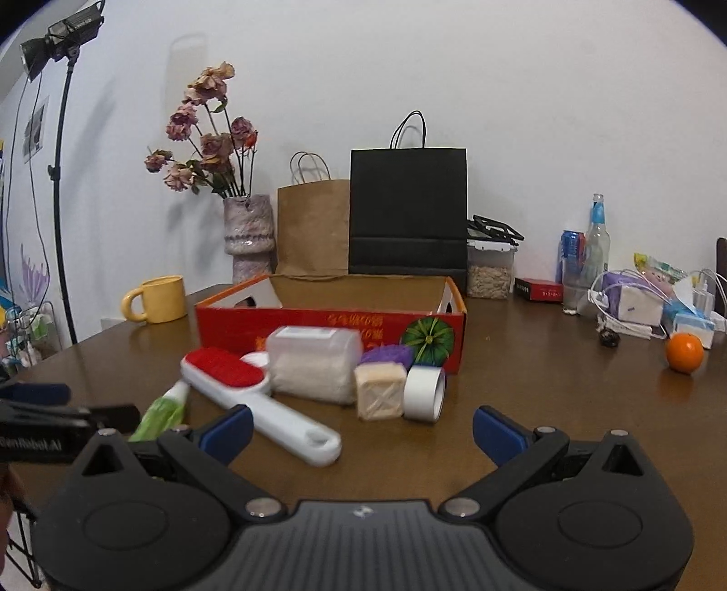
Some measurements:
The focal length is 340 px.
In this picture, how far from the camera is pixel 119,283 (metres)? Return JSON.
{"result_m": 1.080}
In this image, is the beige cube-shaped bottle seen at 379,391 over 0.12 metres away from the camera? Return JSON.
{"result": true}
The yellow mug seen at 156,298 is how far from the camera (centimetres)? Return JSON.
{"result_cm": 55.3}
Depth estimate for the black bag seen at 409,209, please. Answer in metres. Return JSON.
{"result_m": 0.673}
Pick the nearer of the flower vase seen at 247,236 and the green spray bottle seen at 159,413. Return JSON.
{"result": "green spray bottle"}
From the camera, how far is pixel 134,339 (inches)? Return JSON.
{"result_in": 19.1}
